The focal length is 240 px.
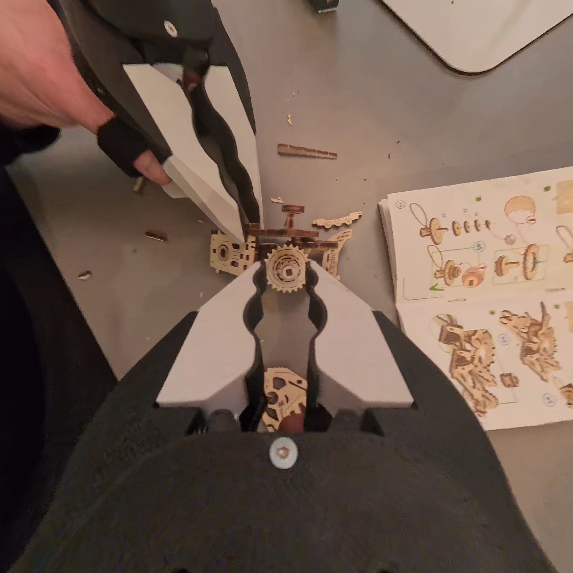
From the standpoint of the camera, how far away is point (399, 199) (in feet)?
0.591

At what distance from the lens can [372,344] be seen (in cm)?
8.0

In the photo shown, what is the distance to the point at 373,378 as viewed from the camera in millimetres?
69

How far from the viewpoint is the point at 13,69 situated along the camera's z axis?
12.5cm

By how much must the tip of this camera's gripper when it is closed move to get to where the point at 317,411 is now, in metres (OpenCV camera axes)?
(0.023, 0.107, 0.025)

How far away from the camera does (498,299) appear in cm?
17.9

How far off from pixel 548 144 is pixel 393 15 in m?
0.182

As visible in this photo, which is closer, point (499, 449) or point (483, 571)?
point (483, 571)

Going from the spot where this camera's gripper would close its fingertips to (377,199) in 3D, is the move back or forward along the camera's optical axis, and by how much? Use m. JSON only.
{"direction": "forward", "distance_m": 0.050}

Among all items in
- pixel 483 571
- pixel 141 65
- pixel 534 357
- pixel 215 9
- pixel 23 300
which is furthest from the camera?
pixel 23 300

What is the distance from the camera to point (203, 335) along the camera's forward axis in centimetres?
8.3

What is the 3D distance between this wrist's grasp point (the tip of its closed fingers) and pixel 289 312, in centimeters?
5.6

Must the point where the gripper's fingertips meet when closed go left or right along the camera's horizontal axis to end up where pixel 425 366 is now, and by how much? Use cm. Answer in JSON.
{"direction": "right", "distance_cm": 4.2}

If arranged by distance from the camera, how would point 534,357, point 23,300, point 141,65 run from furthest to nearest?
point 23,300 → point 534,357 → point 141,65

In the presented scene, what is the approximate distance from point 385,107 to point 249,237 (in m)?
0.176

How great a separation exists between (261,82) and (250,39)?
5.1cm

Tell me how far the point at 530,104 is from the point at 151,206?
33.9 centimetres

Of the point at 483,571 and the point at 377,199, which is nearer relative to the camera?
the point at 483,571

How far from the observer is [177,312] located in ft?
0.663

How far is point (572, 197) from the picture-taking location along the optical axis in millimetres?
167

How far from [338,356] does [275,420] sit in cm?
13.4

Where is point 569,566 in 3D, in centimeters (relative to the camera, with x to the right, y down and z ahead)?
(18.5, 18.2, 15.7)

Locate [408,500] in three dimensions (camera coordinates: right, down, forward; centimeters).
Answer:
(2.2, 3.9, 4.3)

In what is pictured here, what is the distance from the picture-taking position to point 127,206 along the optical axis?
220 millimetres

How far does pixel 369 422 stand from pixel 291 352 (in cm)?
13.0

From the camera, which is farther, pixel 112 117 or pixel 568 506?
pixel 568 506

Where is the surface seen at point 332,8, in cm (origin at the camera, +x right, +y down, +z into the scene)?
(4.4, -26.5, 22.9)
